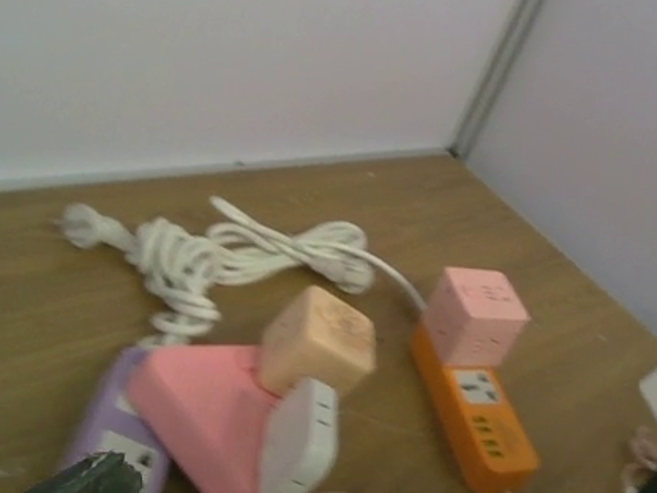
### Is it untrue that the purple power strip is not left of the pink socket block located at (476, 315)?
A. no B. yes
B

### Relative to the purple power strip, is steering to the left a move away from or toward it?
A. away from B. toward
B

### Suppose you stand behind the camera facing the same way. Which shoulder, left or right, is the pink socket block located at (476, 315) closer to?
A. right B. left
A

